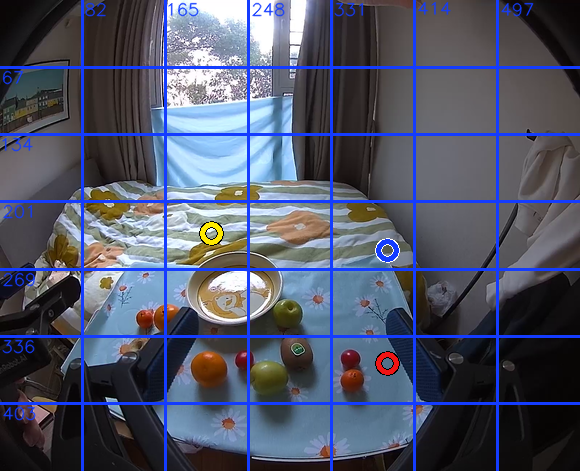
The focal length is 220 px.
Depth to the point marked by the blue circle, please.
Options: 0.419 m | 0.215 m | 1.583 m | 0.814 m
0.814 m
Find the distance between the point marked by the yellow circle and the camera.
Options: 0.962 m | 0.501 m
0.962 m
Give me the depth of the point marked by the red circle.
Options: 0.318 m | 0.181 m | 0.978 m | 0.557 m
0.318 m
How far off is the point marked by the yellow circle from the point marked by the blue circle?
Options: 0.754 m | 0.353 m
0.754 m
